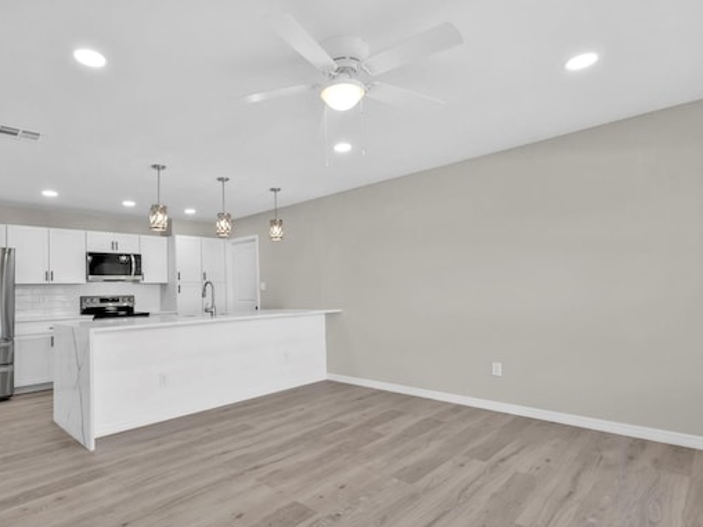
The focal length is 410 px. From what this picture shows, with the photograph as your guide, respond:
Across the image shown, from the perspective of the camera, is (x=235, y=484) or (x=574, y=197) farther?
(x=574, y=197)

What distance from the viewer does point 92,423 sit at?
2956 millimetres

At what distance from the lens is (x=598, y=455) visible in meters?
2.94

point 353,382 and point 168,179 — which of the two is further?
point 353,382

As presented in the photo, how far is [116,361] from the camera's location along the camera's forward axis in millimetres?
3307

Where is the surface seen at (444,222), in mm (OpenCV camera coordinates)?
(961, -431, 4392)

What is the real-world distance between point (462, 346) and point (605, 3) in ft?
9.85

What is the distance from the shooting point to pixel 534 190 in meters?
3.82

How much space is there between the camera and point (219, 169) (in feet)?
13.5

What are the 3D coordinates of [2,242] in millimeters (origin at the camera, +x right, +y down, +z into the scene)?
(-4364, -259, 4706)

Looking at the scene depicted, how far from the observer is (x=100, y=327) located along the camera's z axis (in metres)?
3.18

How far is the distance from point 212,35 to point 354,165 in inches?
94.4

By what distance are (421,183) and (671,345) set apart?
2.58 m

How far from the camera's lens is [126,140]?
126 inches

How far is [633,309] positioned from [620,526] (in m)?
1.74

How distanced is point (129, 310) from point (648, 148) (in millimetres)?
6504

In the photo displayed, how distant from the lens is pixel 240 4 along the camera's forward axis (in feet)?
5.85

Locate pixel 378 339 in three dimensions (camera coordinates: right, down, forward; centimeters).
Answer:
(30, 91, 489)

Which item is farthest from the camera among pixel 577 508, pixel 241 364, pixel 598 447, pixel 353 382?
pixel 353 382

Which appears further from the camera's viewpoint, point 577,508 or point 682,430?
point 682,430

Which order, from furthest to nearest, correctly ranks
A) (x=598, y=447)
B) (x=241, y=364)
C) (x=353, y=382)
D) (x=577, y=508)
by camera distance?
(x=353, y=382)
(x=241, y=364)
(x=598, y=447)
(x=577, y=508)

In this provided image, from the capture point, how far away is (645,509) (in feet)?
7.45

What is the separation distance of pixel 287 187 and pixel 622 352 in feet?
12.1
